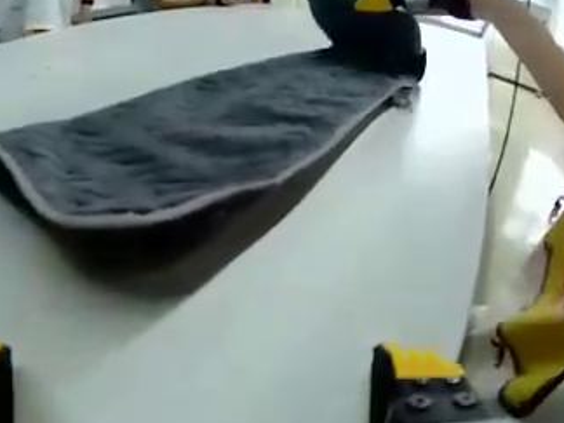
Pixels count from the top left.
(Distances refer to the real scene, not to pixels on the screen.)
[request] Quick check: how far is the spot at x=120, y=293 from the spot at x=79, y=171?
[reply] They're about 80 millimetres apart.
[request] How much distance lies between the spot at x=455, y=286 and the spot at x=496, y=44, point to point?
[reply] approx 6094 millimetres
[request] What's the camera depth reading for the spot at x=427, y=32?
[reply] I'd say 1186 millimetres.
